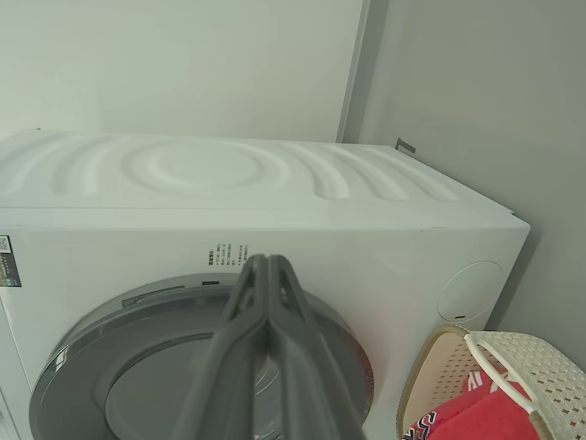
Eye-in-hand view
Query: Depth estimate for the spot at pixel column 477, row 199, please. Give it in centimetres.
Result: Around 46.1cm
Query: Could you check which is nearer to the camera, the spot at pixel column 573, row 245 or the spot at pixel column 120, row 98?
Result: The spot at pixel column 573, row 245
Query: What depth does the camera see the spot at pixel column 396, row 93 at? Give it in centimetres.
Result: Around 70.0cm
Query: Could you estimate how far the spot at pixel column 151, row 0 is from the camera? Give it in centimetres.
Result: Around 68.4cm
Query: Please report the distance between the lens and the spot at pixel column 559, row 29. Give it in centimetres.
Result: Around 40.3cm
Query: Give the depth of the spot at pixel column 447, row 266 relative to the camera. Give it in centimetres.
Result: Around 40.6cm
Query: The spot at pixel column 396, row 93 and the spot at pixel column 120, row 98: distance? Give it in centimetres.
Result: Around 55.2cm
